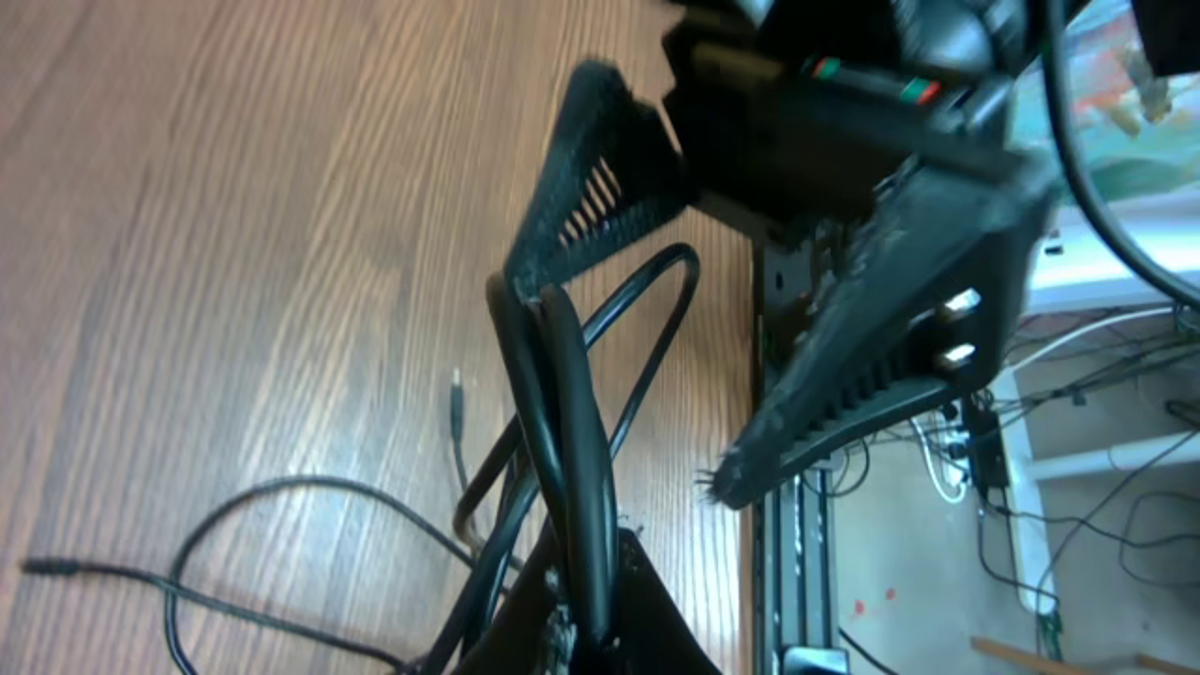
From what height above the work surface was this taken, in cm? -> 44.7
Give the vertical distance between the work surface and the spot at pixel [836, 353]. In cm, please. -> 34.6
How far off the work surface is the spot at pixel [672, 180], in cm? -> 27.1
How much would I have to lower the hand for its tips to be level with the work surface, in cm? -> 34.9
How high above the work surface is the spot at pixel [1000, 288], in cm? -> 35.9
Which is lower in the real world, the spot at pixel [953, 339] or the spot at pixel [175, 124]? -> spot at pixel [175, 124]
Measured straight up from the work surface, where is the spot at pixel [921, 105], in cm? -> 36.1
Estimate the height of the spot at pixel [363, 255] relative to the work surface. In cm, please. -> 0.0
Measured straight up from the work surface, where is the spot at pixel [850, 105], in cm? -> 35.2
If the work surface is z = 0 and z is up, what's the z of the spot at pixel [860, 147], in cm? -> 35.3
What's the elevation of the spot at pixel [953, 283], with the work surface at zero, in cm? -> 36.1
